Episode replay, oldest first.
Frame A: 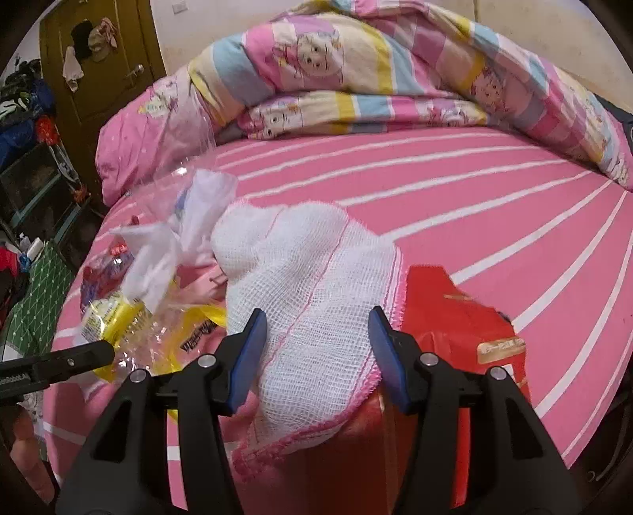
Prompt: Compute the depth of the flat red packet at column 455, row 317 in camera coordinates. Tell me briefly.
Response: Close to 11.5 cm.

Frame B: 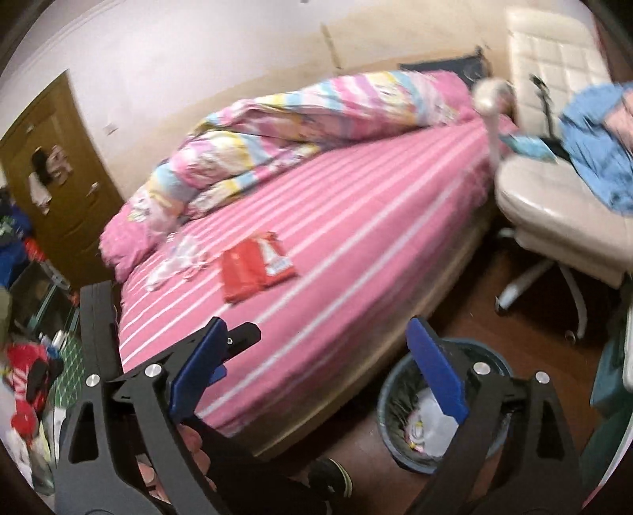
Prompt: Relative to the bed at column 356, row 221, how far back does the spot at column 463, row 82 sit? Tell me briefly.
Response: 35.3 cm.

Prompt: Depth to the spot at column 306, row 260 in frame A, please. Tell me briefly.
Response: 14.7 cm from the camera.

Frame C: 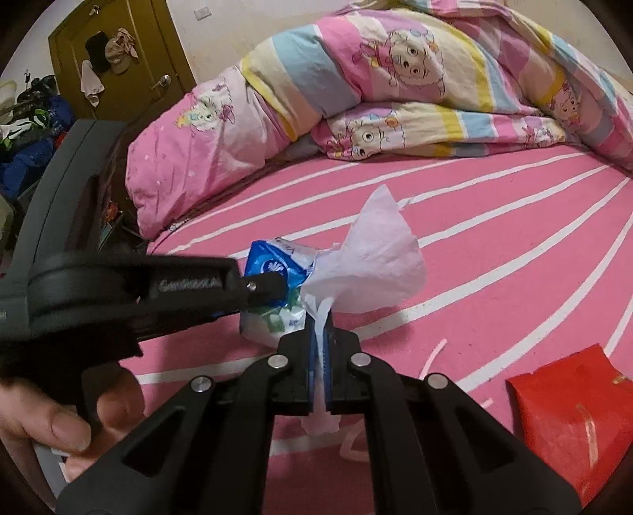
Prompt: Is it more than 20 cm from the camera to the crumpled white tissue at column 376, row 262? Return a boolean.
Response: False

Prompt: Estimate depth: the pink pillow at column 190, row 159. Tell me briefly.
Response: Roughly 34.0 cm from the viewpoint.

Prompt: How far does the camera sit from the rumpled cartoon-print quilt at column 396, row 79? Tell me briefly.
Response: 27.7 cm or so.

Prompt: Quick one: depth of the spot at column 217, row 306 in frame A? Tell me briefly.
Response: 15.3 cm from the camera.

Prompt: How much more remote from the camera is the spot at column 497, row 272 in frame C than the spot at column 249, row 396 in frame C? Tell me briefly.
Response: Looks like 10.9 cm.

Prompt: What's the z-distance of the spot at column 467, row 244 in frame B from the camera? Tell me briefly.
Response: Its depth is about 64.4 cm.

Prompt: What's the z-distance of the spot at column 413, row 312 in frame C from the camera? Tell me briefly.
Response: Maybe 17.1 cm.

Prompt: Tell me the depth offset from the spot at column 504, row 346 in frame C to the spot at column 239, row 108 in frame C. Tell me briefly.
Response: Estimated 19.4 cm.

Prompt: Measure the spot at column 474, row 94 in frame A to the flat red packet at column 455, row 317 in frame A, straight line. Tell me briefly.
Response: It comes to 57.9 cm.

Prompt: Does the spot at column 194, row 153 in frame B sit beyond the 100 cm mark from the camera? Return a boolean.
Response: False

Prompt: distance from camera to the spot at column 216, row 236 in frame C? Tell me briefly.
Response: Roughly 31.4 cm from the viewpoint.

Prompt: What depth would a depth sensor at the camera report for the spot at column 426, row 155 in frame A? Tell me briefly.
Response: It's about 33.1 cm away.

